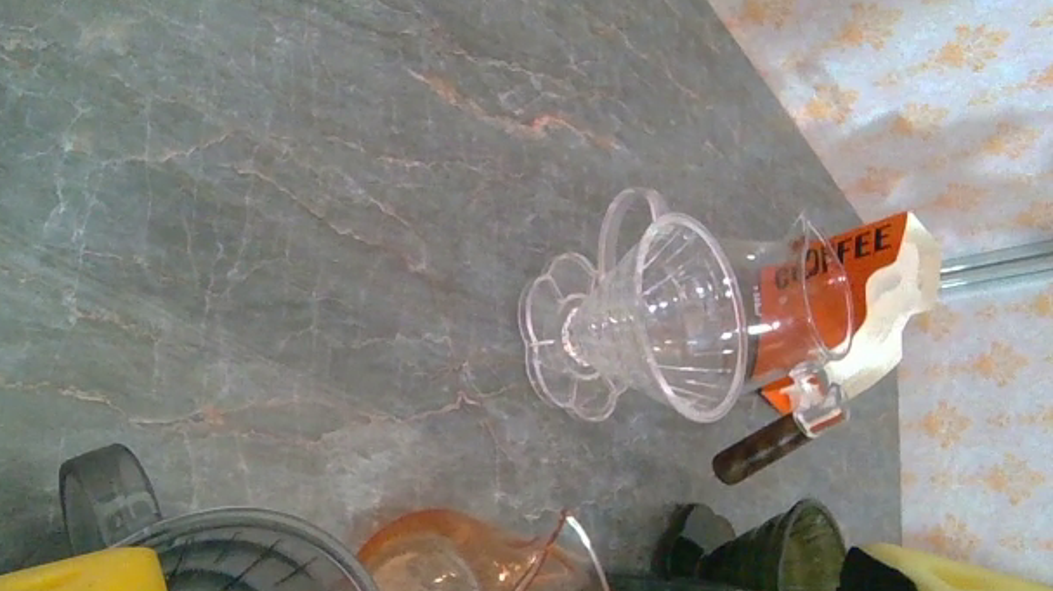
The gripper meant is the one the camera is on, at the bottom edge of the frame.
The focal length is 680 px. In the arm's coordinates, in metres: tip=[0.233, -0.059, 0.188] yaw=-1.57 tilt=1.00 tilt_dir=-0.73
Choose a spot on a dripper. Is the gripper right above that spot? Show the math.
Dripper: at (693, 321)
Going straight down, the gripper lands at: (98, 526)
Offset right in the picture: about 0.274 m
Offset up in the picture: about 0.101 m
Picture right, in the arm's axes = (cos(yaw), sin(yaw)) = (cos(-1.57), sin(-1.57)) = (0.001, -1.000)
Picture up, in the arm's axes = (-sin(yaw), cos(yaw)) = (1.000, 0.001)
Move = offset right * picture right + offset up * picture up = 0.274 * (0.001, -1.000) + 0.101 * (1.000, 0.001) = (0.101, -0.274) m
Target = tip + move = (0.233, -0.059) + (0.101, -0.274) = (0.334, -0.333) m
Distance to move = sqrt(0.101^2 + (-0.274)^2) = 0.292 m
Lined up (within 0.02 m)? 0.292 >= 0.02, so no
